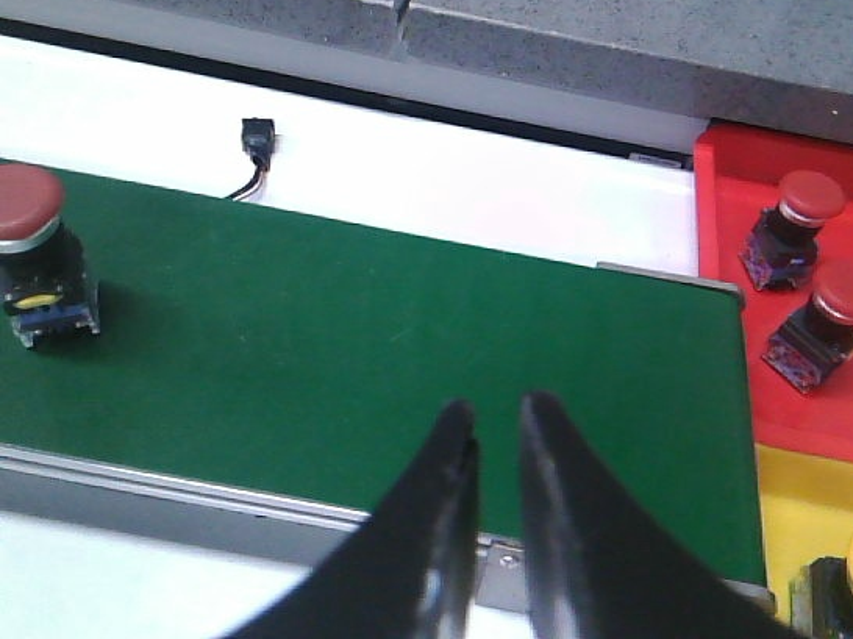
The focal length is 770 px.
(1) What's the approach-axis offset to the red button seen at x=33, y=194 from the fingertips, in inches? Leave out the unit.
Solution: 7.4
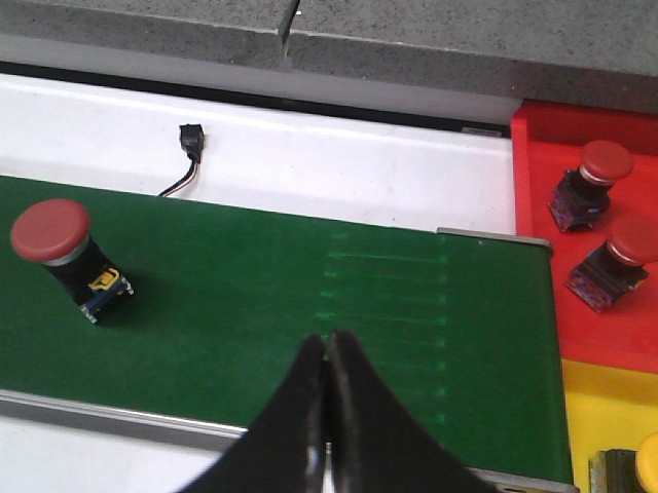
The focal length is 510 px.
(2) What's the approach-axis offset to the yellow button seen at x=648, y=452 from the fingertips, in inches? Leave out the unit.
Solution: 4.3
